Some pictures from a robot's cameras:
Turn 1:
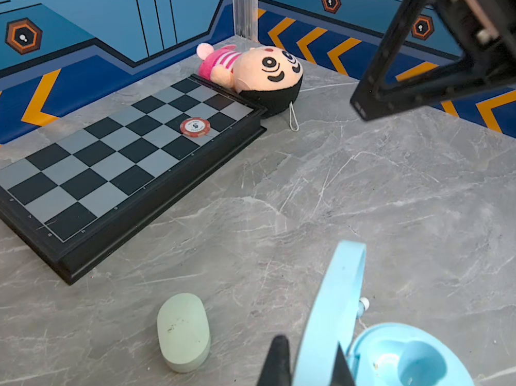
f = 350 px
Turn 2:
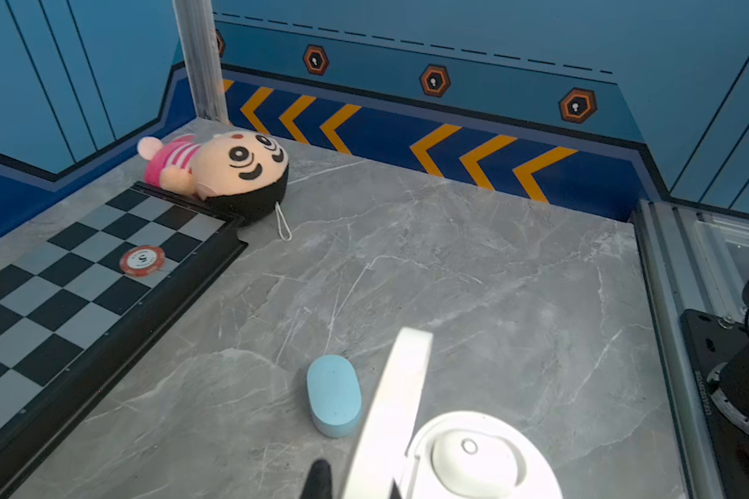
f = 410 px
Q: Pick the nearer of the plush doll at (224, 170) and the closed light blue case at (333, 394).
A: The closed light blue case is nearer.
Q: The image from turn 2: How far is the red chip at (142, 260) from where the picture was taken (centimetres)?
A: Approximately 39.8 cm.
